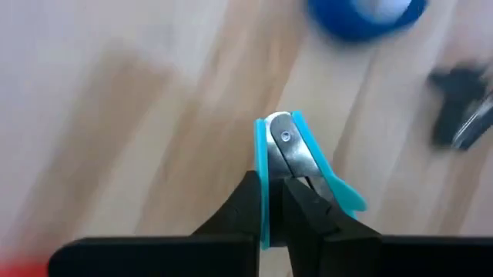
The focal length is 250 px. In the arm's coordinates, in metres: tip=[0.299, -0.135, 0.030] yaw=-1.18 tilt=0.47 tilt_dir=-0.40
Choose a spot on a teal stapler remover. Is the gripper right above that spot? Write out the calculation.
Teal stapler remover: at (286, 154)
Spot straight below the gripper: (239, 171)
Error right in the picture ≈ 0.006 m
Error up in the picture ≈ 0.014 m
Picture right, in the arm's axes = (cos(yaw), sin(yaw)) = (cos(-1.18), sin(-1.18)) = (0.381, -0.925)
Picture up, in the arm's axes = (-sin(yaw), cos(yaw)) = (0.925, 0.381)
Move = error right * picture right + error up * picture up = 0.006 * (0.381, -0.925) + 0.014 * (0.925, 0.381) = (0.015, 0.000) m
New position = tip + move = (0.299, -0.135) + (0.015, 0.000) = (0.314, -0.135) m
Distance to move = sqrt(0.015^2 + 0.000^2) = 0.015 m
Lined up (within 0.02 m)? 0.015 < 0.02, so yes
